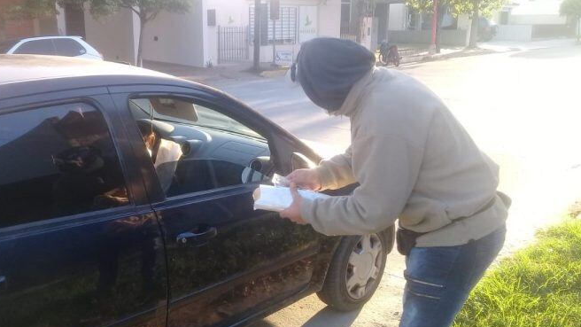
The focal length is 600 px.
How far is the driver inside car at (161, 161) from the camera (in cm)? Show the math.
Edge pixels: (139, 120), (166, 193)
Actual size ≈ 39.8 cm
Size in the image = √((166 − 139)² + (193 − 120)²) = 78 px
Distance = focal length × actual size ÷ size in the image = 600 × 39.8 ÷ 78 = 306.2 cm
